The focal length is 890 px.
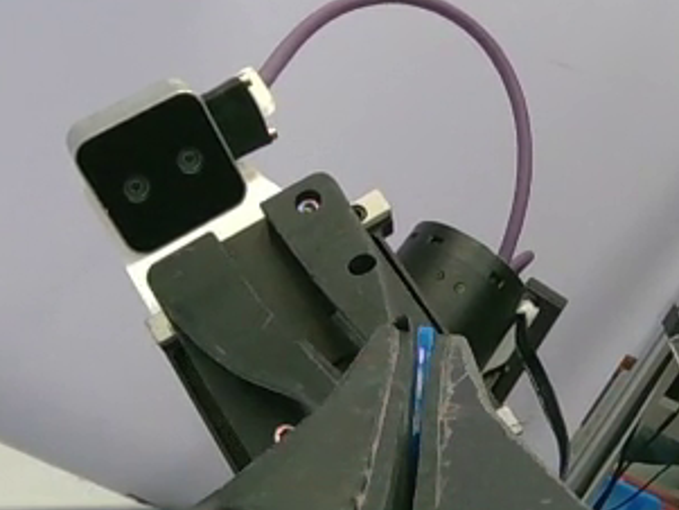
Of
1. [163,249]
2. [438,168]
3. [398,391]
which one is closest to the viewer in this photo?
[398,391]

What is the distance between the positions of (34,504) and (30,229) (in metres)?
0.25

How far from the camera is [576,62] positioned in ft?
2.47

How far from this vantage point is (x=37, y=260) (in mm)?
872

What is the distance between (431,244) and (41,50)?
0.57 m

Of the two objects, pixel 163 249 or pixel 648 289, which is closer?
pixel 163 249

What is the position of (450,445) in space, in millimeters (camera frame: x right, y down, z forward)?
(12, 20, 93)

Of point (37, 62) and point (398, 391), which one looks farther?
point (37, 62)

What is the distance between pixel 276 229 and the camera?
0.26 m

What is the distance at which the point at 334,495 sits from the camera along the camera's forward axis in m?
0.08

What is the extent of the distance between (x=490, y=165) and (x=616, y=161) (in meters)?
0.11

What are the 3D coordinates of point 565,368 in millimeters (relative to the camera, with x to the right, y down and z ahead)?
(220, 111, 847)

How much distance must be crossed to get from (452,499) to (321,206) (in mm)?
186

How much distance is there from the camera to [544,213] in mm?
799

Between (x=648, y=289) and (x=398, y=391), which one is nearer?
(x=398, y=391)

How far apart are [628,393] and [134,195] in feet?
2.15

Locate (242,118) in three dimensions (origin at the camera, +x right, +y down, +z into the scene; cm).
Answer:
(-3.1, -4.5, 29.8)

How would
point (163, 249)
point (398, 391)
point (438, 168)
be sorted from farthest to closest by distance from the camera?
point (438, 168), point (163, 249), point (398, 391)

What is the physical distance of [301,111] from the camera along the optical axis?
79.5 centimetres

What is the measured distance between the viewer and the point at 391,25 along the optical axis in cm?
76.1

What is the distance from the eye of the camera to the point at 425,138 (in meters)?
0.79

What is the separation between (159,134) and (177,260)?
4.5cm

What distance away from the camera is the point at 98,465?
3.074 feet
